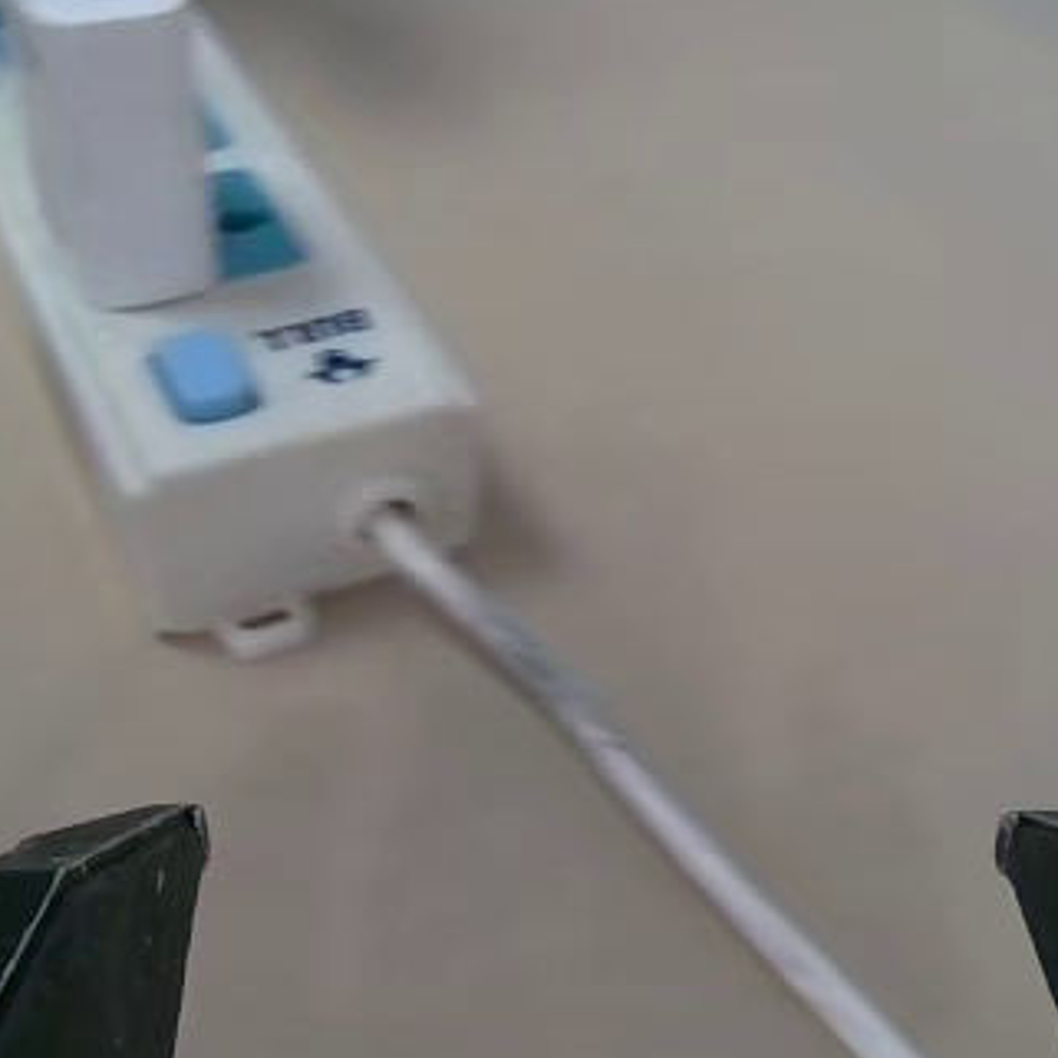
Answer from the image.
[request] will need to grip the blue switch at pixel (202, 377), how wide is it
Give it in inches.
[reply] 0.6
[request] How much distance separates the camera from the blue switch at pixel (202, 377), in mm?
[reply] 196
